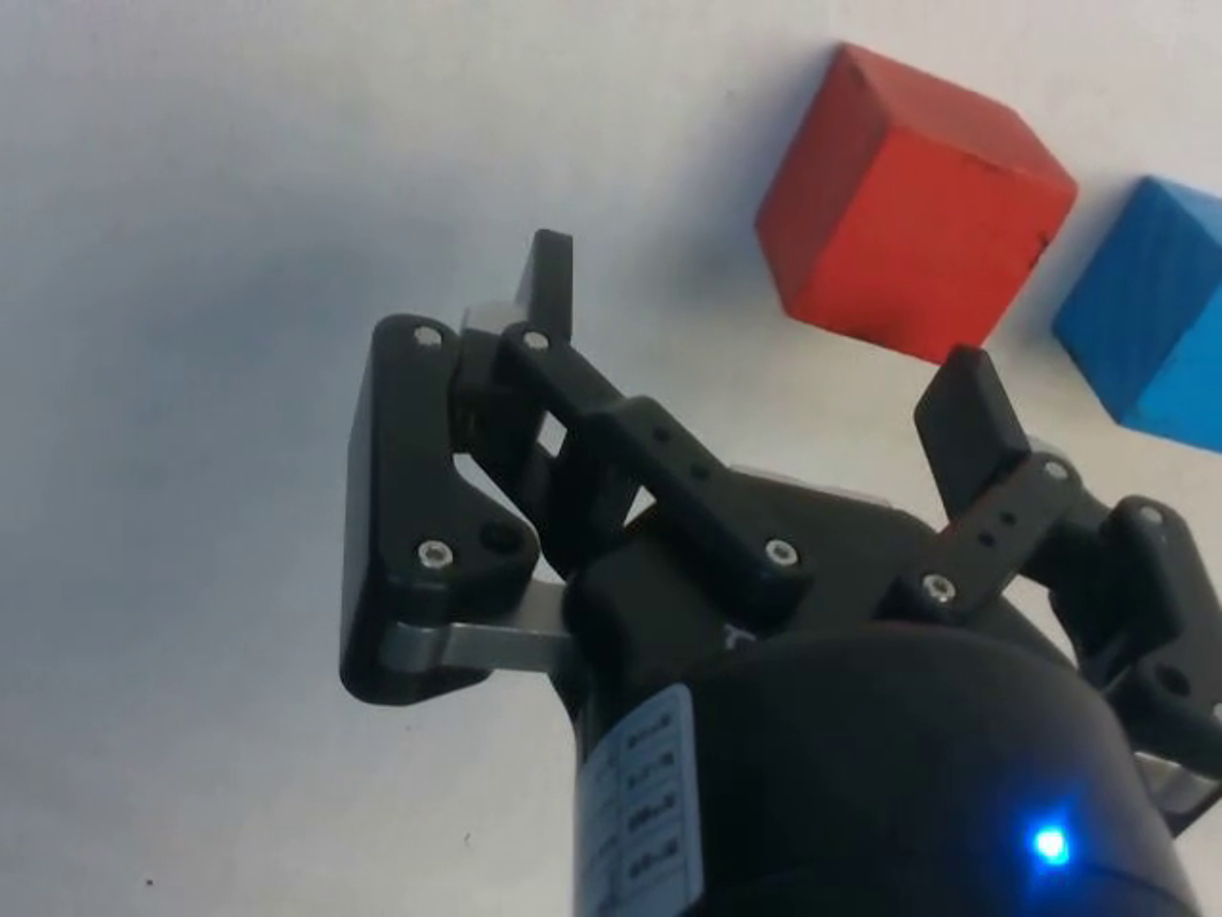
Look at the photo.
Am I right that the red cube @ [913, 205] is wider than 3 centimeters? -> Yes
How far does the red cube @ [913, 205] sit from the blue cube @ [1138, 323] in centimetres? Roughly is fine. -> Estimated: 8 centimeters.
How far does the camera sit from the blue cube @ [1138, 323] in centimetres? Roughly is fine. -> Looks like 30 centimeters.
